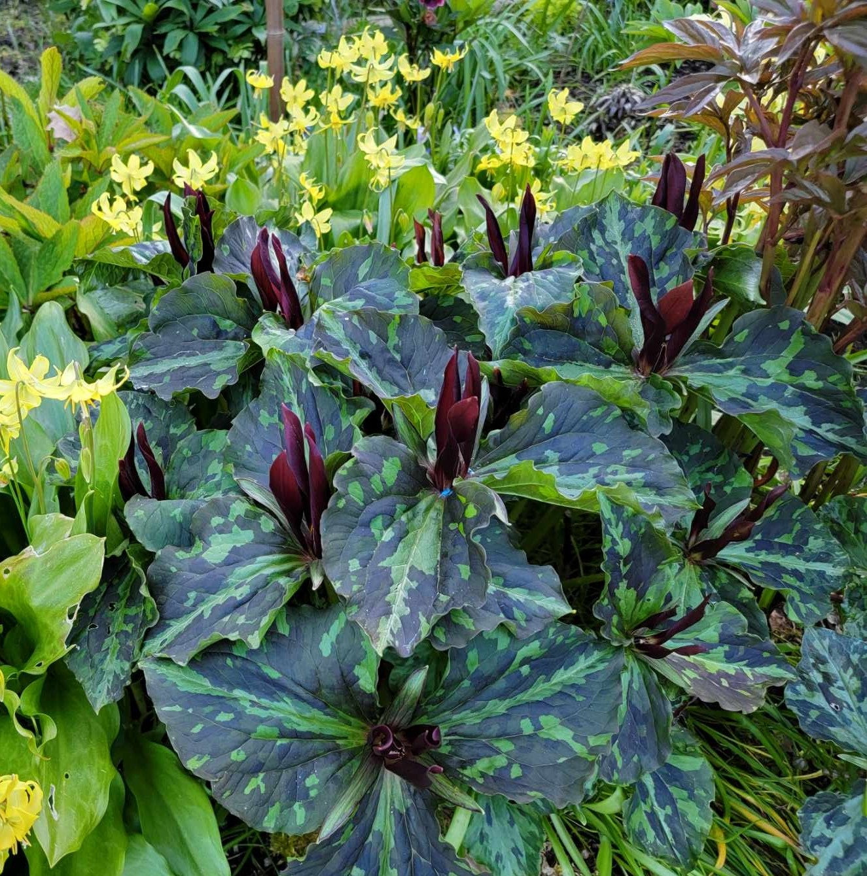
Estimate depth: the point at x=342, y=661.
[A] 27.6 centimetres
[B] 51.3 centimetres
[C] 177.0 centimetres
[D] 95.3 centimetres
[B] 51.3 centimetres
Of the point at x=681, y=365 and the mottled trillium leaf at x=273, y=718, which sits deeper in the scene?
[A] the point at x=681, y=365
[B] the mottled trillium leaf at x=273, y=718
[A] the point at x=681, y=365
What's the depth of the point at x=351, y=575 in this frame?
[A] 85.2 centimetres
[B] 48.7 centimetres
[B] 48.7 centimetres
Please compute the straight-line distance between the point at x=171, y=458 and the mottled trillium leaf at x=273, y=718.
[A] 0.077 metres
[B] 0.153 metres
[B] 0.153 metres
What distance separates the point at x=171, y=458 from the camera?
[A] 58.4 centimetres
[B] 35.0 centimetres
[A] 58.4 centimetres
